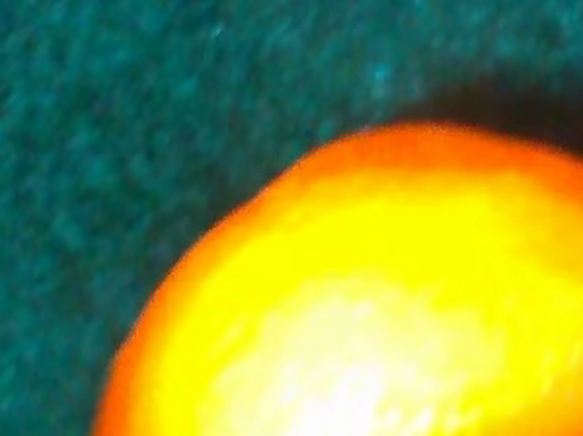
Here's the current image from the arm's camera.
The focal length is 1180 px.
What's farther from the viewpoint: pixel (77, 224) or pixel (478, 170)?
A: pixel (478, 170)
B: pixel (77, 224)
B: pixel (77, 224)
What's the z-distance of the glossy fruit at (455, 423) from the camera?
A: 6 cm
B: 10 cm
B: 10 cm
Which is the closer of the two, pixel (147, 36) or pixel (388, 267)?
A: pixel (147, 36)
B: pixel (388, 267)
B: pixel (388, 267)
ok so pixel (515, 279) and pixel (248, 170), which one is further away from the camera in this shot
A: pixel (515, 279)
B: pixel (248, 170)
B: pixel (248, 170)
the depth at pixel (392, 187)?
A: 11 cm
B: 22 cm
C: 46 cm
A: 11 cm
